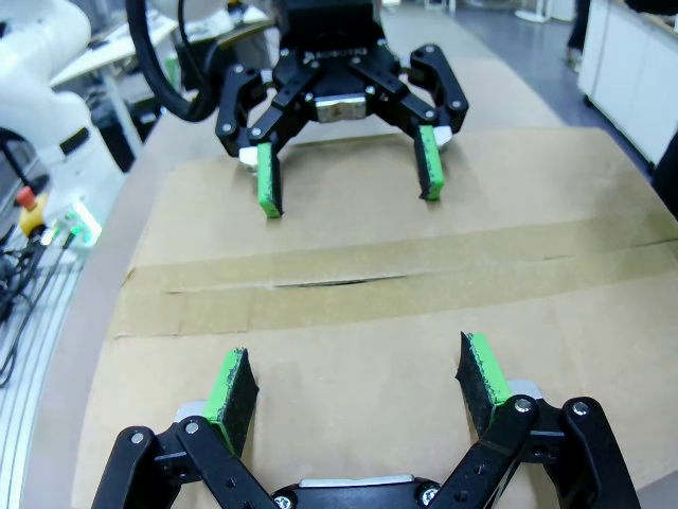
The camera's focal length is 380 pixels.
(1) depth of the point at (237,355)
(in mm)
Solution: 131 millimeters
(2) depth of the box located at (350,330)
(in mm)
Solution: 161 millimeters
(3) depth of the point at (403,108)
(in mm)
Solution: 218 millimeters
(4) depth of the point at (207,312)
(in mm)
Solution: 175 millimeters
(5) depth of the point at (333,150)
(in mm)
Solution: 258 millimeters
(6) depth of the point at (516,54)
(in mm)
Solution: 2651 millimeters
